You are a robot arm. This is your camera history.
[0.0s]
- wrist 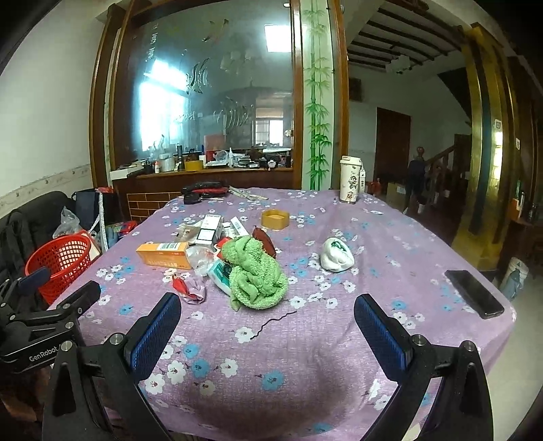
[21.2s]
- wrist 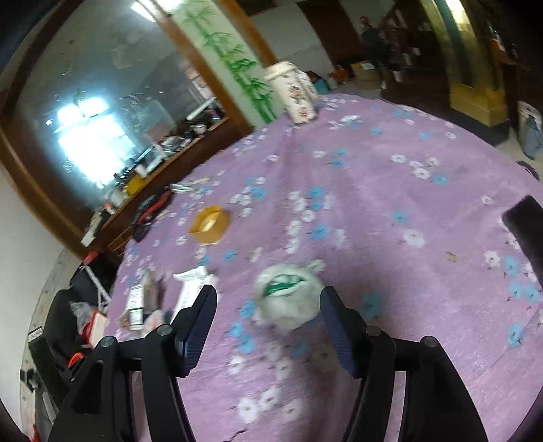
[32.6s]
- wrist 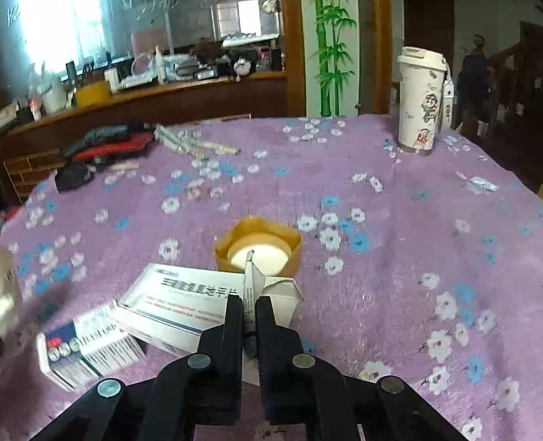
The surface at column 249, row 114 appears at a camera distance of 29.0 in.
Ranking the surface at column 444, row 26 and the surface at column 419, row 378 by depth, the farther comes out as the surface at column 444, row 26.
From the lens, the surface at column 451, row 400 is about 5.7 in away.
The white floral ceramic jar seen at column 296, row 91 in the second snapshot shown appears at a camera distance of 17.5 in.
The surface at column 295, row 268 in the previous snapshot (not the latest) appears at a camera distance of 7.4 in.
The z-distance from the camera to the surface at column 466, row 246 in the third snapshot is 10.4 in.
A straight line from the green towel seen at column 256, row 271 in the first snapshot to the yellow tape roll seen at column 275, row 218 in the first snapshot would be 11.2 in long.
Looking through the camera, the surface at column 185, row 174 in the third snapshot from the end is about 41.1 in away.
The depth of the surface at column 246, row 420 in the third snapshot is 5.9 in.
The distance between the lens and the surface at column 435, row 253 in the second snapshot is 6.1 in.
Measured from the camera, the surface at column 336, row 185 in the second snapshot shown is 11.3 in away.
